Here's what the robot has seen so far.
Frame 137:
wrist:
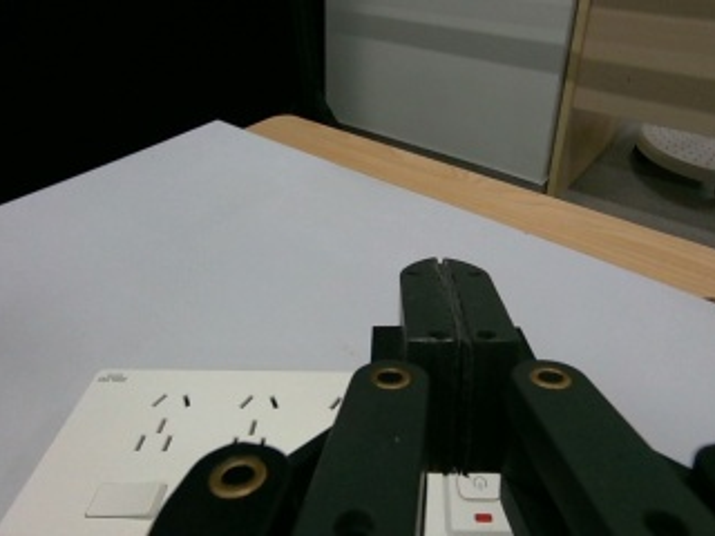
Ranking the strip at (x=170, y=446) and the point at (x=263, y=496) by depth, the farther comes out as the strip at (x=170, y=446).
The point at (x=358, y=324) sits 31 cm from the camera.
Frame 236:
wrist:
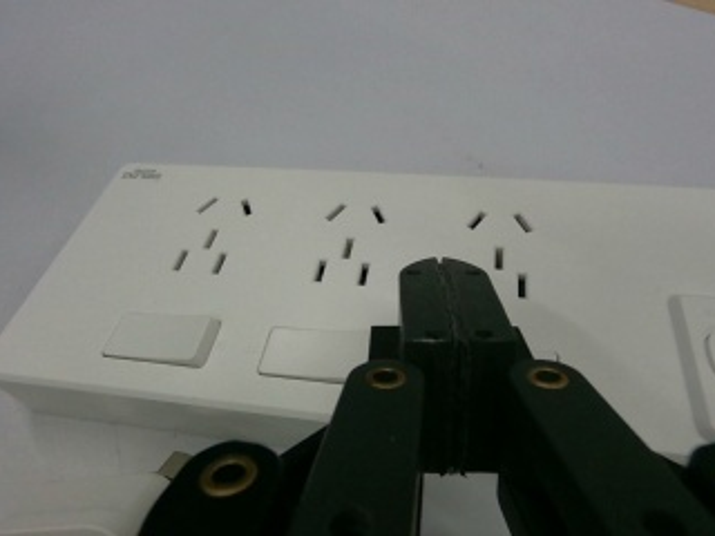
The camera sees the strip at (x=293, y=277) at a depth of 14 cm.
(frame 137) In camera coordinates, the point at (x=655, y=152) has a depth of 151 cm.
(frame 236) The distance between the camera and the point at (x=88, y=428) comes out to 15 cm.
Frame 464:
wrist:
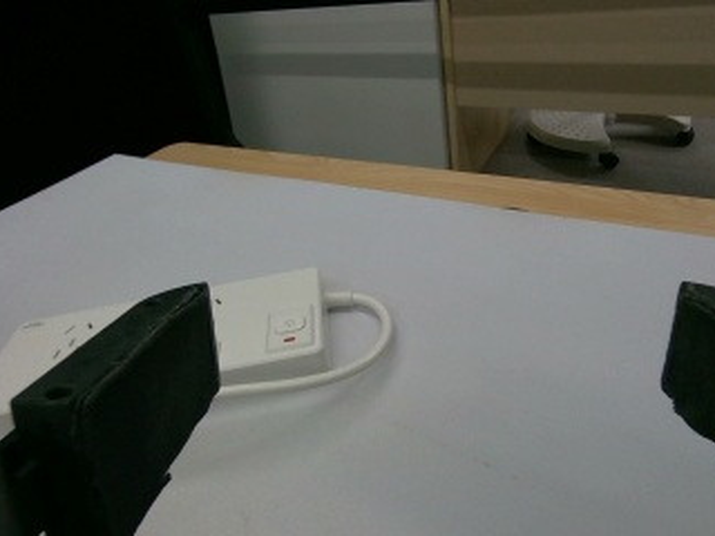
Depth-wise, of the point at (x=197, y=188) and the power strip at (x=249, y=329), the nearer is the power strip at (x=249, y=329).
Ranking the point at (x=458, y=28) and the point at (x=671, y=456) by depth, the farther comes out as the point at (x=458, y=28).
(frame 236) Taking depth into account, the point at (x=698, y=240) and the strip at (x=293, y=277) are 11 cm apart.
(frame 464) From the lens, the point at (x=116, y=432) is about 7 cm away.
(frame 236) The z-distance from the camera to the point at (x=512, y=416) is 7 cm.
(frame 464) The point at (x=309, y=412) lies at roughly 28 cm from the camera.
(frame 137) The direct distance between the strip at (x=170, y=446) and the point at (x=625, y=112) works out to 135 cm.
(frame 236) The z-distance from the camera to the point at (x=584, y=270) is 13 cm.
